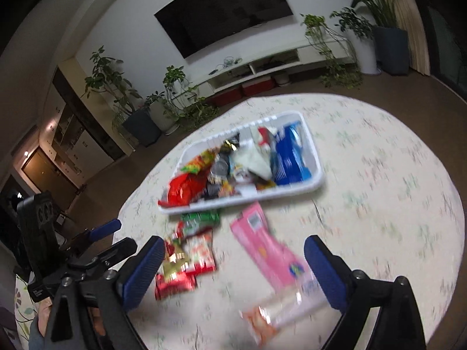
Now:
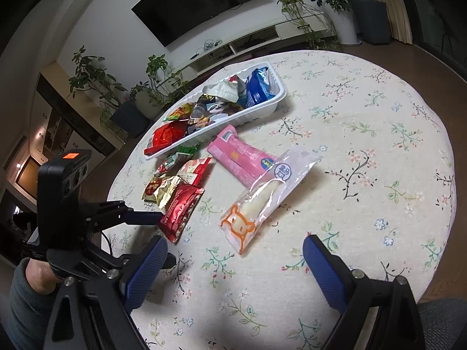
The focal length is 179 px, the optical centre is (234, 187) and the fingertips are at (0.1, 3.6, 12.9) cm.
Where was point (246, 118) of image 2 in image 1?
[275, 197]
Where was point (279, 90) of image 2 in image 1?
[315, 167]
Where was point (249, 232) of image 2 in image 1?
[269, 332]
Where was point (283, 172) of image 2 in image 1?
[310, 289]
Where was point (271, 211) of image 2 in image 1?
[293, 318]
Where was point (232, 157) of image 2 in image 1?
[260, 252]
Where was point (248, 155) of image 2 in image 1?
[277, 256]
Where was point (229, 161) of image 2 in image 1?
[255, 254]
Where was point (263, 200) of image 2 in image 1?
[286, 308]
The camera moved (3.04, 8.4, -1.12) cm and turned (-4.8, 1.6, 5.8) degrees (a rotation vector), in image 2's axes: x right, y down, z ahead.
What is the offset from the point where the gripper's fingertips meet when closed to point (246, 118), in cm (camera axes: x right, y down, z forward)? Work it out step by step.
In image 1: (275, 197)
Lens distortion: small
With the camera's turn undone = (275, 197) rotated by (4.8, -1.6, -5.8) degrees = (270, 178)
Parallax in y = 178 - 118 = 60 px
Pixels from centre = 178 - 187 = -9 px
Depth = (focal length × move down - pixels from centre × move ahead) / parallax = (179 × 8.4 - (-9) × (-1.12)) / 60 = (1503.6 - 10.08) / 60 = 1493.52 / 60 = 24.9 cm
Right of the camera ≈ 1.8 cm
Down from the camera ≈ -10.1 cm
From the fingertips = (right, down, depth) - fingertips = (1.8, -10.1, 24.9) - (0.1, 3.6, 12.9) = (1.7, -13.7, 12.0) cm
Is that point where the fingertips would close? no
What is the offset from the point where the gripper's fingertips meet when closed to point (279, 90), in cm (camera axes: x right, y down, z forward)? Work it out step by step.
In image 1: (315, 167)
Lens distortion: too large to triangulate
Estimated depth ≈ 22.2 cm
Right of the camera ≈ 6.4 cm
Down from the camera ≈ -13.9 cm
From the fingertips = (right, down, depth) - fingertips = (6.4, -13.9, 22.2) - (0.1, 3.6, 12.9) = (6.3, -17.5, 9.3) cm
Is that point where the fingertips would close? no
